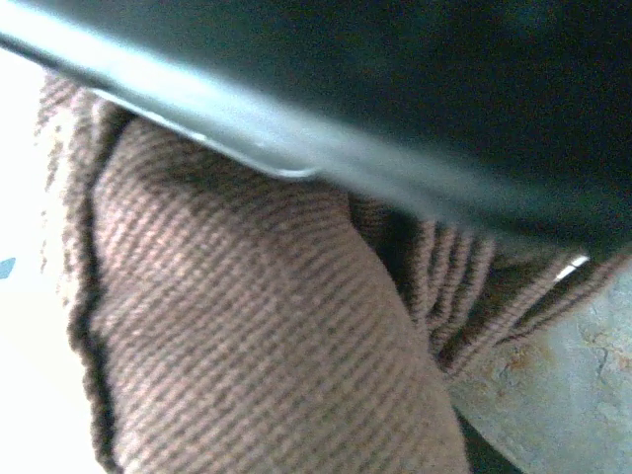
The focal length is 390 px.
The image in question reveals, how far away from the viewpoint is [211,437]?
50 millimetres
